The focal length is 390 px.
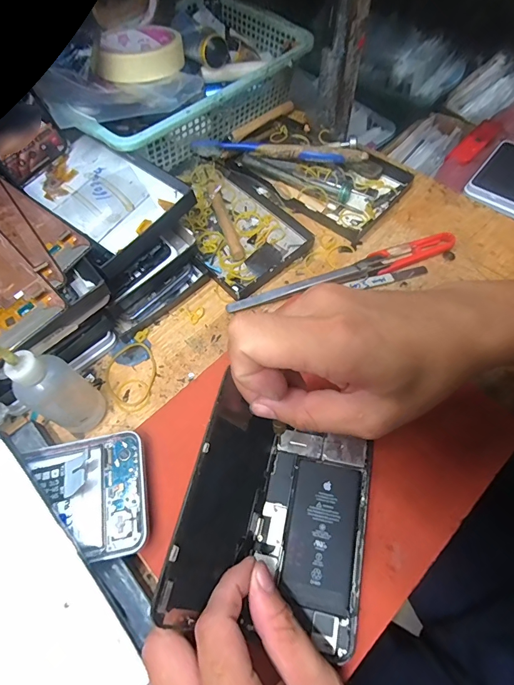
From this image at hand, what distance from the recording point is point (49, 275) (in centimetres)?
27.5

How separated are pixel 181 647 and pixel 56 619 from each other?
0.354 feet

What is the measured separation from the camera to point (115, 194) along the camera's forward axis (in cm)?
35.1

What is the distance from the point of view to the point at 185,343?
334mm

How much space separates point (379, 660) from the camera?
0.304 meters

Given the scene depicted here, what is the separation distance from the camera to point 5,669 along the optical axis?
21.9cm

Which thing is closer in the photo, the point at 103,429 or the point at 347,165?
the point at 103,429

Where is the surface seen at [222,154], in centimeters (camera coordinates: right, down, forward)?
(-3.7, -19.8, 40.7)

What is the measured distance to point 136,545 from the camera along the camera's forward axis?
23.9 centimetres

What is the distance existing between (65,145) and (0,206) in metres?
0.117

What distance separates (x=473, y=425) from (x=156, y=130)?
1.199ft

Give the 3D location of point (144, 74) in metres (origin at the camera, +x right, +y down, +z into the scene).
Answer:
(-0.112, -0.265, 0.381)

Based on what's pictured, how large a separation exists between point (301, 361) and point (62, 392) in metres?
0.178

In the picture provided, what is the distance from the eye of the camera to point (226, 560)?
0.226 metres

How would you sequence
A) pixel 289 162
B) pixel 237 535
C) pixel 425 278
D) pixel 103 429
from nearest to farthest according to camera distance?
pixel 237 535 → pixel 103 429 → pixel 425 278 → pixel 289 162

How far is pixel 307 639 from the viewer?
0.202 metres

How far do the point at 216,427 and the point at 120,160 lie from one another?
28.6cm

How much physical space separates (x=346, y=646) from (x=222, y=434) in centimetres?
13.9

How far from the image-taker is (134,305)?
1.110 feet

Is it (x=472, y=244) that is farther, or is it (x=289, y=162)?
(x=289, y=162)

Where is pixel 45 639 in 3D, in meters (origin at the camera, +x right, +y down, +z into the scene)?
(-0.128, 0.181, 0.234)

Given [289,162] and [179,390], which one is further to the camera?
[289,162]

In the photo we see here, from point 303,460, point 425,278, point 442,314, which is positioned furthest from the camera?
point 425,278
